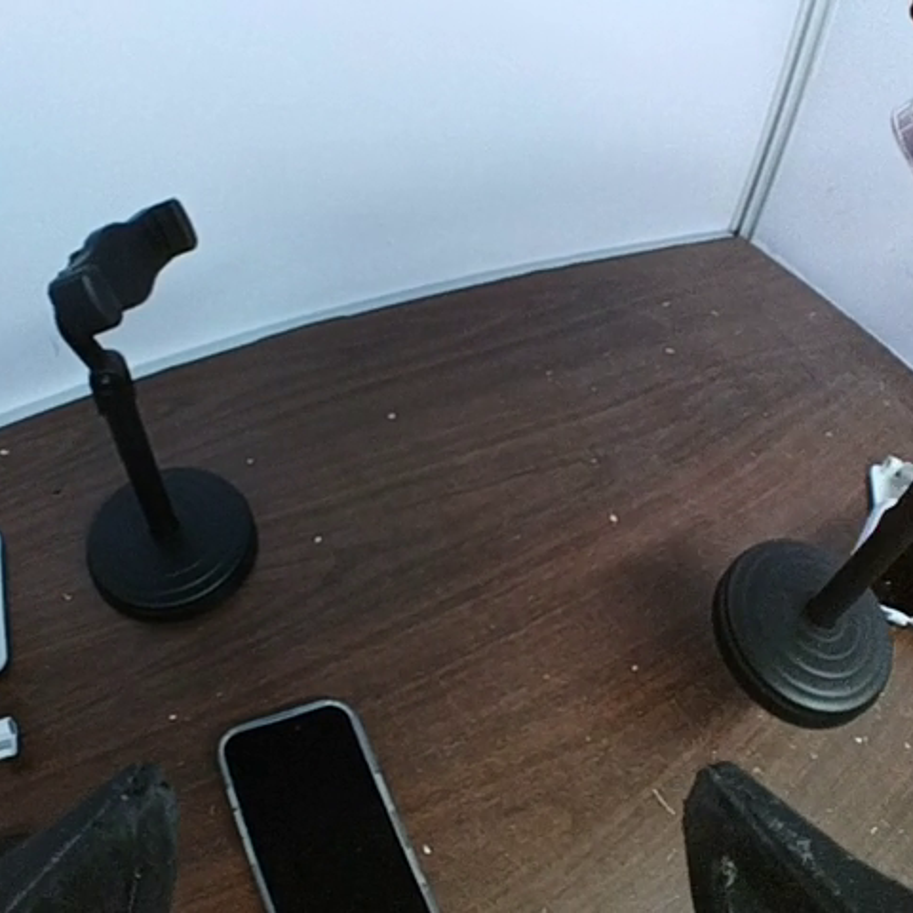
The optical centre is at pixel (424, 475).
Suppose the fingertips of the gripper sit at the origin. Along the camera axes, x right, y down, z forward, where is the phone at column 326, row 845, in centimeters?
[-4.9, 12.5, 17.7]
